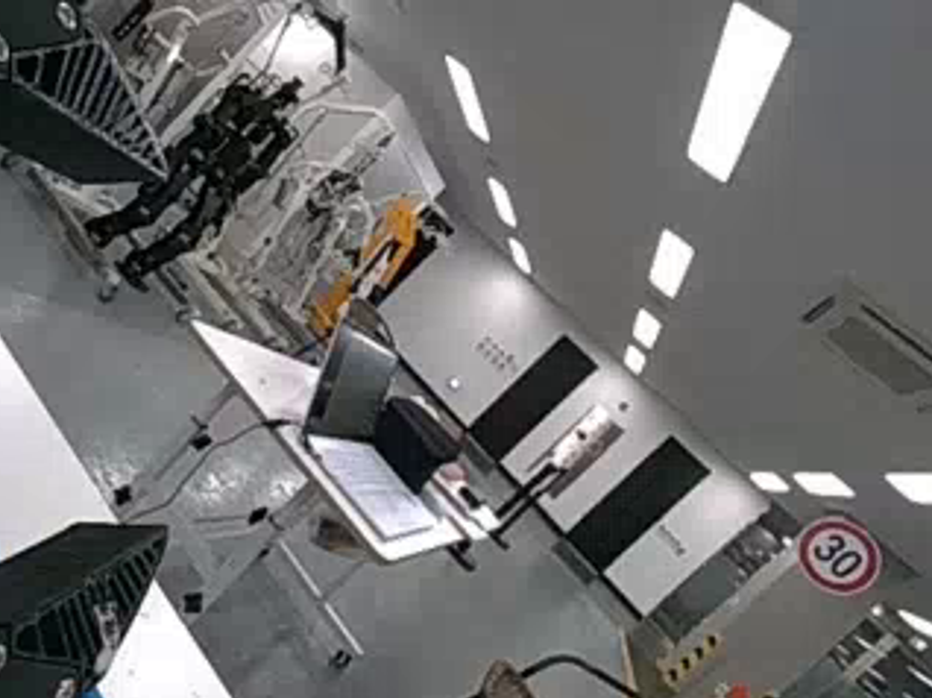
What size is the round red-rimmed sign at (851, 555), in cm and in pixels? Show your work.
Physical size ≈ 46.9 cm
Endpoints: (801, 555), (880, 555)
Size in the image = 880 - 801 = 79 px
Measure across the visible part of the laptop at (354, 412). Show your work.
Physical size ≈ 37.6 cm
Endpoints: (336, 334), (384, 536)
Size in the image = sqrt((384 - 336)^2 + (536 - 334)^2) = 208 px
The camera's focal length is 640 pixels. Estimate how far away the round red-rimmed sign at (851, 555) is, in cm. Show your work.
Distance = focal length * physical size / size in the image = 640 * 46.9 / 79 = 379.9 cm
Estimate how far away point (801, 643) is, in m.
6.503
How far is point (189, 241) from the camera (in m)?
3.418
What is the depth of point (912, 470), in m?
4.532
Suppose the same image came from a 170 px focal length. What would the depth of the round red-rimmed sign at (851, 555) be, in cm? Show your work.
Distance = focal length * physical size / size in the image = 170 * 46.9 / 79 = 100.9 cm
